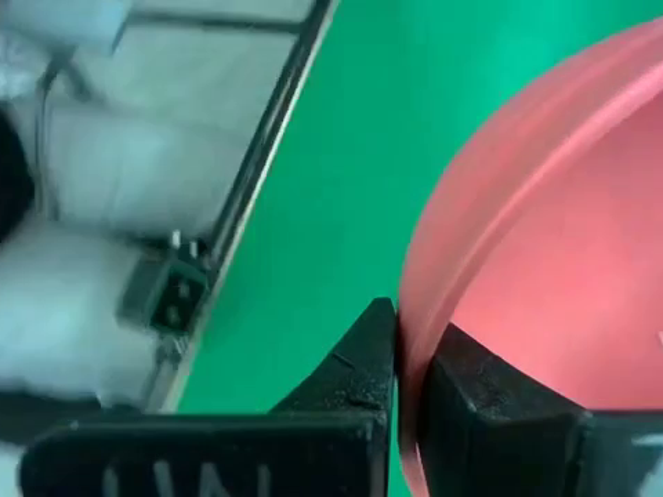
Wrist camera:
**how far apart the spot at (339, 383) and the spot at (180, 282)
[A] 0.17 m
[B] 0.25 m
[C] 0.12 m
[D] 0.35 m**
[B]

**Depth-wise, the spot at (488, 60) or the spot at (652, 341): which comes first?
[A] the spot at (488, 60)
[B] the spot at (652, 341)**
[B]

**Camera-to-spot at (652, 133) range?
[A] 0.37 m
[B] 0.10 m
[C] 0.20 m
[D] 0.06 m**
[B]

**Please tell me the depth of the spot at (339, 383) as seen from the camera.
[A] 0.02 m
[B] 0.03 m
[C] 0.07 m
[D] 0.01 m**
[C]

